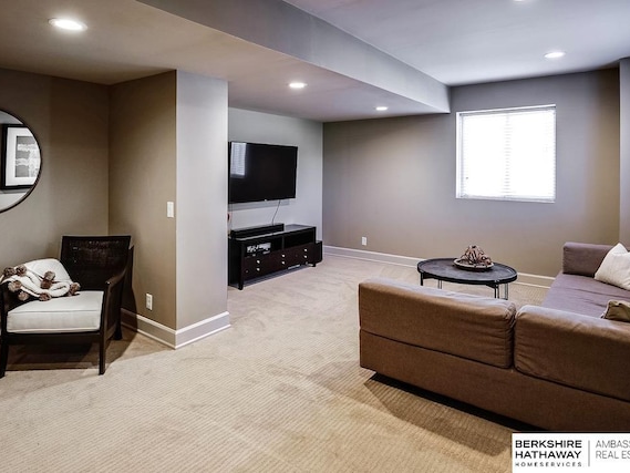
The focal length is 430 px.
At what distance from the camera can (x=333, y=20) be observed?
10.7ft

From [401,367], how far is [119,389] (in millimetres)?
1807

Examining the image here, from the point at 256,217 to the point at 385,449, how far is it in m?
4.34

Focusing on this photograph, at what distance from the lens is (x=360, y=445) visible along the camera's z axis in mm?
2183

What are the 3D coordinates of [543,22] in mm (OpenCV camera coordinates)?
(1753, -1643, 3323)

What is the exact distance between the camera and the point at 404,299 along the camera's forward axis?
2.53 m

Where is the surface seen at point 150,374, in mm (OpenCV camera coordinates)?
(-1146, 961, 2958)

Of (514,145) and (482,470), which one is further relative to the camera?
(514,145)

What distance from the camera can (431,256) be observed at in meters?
6.34

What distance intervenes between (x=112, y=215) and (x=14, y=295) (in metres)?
1.18

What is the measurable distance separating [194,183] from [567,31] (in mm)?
3291

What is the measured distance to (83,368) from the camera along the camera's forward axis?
3.03 meters

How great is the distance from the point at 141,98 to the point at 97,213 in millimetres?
1142

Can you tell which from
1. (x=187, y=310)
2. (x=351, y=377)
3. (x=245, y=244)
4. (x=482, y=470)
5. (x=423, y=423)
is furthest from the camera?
(x=245, y=244)

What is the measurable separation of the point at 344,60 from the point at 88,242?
8.62 feet

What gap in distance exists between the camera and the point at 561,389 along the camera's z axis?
6.90 ft

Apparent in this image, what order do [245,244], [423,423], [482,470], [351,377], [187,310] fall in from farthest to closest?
[245,244], [187,310], [351,377], [423,423], [482,470]

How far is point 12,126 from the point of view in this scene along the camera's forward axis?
3314mm

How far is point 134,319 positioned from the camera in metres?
3.78

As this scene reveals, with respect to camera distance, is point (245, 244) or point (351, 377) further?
point (245, 244)

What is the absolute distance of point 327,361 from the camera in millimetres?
3181

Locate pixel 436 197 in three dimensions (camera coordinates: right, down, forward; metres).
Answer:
(1.75, -0.56, 6.20)
